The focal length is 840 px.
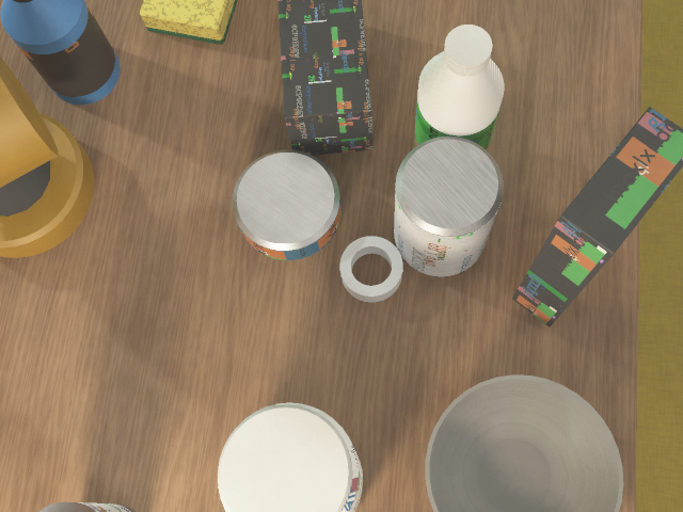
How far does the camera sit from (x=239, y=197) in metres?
0.662

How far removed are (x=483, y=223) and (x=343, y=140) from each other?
0.539 feet

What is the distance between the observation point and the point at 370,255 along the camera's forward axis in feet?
2.230

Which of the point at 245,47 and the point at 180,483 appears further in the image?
the point at 245,47

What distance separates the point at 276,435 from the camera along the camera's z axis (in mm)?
509

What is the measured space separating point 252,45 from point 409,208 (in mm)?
259

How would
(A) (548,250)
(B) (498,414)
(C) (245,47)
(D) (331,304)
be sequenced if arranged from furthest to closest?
(C) (245,47) → (D) (331,304) → (B) (498,414) → (A) (548,250)

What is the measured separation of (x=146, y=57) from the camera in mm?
744

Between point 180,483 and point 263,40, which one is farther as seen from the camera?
point 263,40

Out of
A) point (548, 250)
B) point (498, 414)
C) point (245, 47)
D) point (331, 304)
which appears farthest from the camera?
point (245, 47)

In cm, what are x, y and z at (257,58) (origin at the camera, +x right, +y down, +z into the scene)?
(-7.3, -17.3, 73.8)

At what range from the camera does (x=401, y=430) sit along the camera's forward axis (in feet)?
2.093

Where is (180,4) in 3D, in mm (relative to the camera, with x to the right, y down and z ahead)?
(-138, -216, 725)

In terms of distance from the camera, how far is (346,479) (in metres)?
0.499

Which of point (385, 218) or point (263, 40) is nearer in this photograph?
point (385, 218)

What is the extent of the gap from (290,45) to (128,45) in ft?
0.578

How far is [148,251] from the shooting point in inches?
27.17

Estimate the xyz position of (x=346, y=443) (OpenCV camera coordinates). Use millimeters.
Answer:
(3, 116, 522)

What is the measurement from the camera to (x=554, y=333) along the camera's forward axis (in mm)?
654

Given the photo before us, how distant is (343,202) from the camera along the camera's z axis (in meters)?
0.694

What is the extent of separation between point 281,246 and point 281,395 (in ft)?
0.375

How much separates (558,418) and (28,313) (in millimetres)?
422

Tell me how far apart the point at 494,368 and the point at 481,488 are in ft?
0.295
